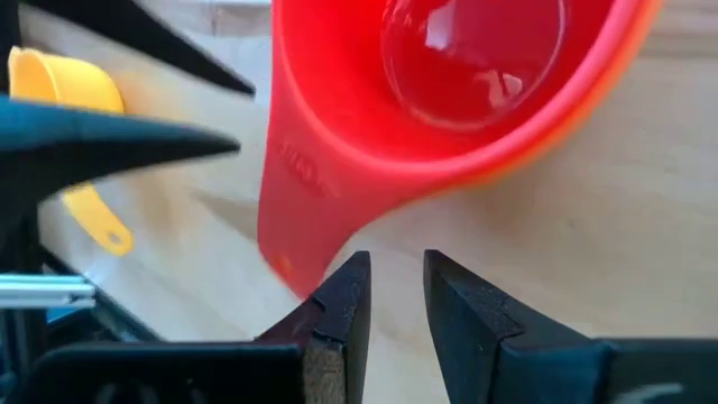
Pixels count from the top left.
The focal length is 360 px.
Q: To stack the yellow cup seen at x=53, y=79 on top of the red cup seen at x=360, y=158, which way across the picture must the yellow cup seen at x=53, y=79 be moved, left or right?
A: right
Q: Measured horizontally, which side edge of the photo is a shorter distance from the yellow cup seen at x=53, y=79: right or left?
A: left
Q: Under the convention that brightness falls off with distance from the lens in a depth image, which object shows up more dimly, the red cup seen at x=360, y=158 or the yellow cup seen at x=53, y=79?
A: the yellow cup
